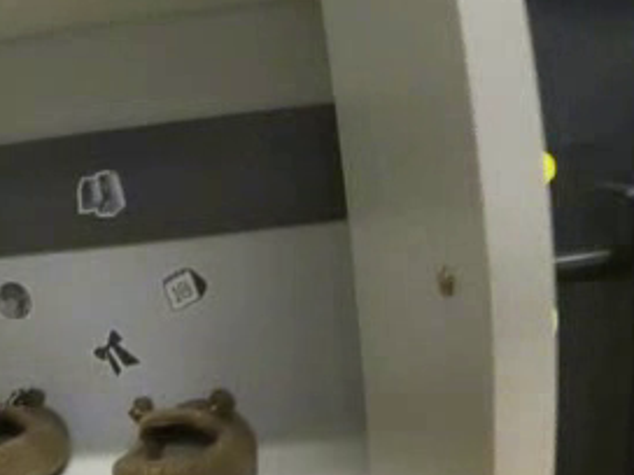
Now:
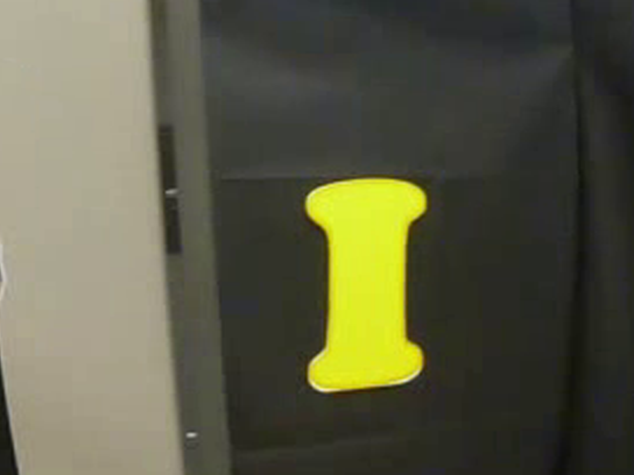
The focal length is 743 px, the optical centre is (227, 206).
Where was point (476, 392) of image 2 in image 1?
[614, 344]
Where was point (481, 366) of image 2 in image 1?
[618, 320]
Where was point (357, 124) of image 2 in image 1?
hidden
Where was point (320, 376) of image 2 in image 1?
hidden
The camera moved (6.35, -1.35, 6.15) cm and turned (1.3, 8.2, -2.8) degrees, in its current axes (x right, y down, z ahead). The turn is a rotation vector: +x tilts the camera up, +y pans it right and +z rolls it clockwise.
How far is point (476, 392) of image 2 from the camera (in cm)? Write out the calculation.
Match in image 1: (614, 344)
Lens distortion: too large to triangulate
Depth: about 107.7 cm
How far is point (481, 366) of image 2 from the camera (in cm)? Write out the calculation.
Match in image 1: (618, 320)
Lens distortion: too large to triangulate
Depth: about 107.6 cm
